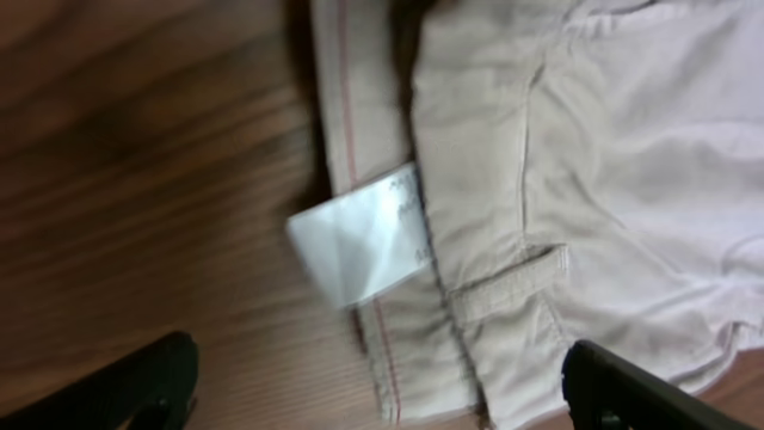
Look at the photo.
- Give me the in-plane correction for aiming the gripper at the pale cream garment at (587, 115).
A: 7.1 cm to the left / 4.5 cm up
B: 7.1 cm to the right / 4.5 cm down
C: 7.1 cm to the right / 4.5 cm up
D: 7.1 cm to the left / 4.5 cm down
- C: 7.1 cm to the right / 4.5 cm up
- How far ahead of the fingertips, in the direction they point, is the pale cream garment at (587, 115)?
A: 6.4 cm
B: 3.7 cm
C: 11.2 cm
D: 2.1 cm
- A: 6.4 cm
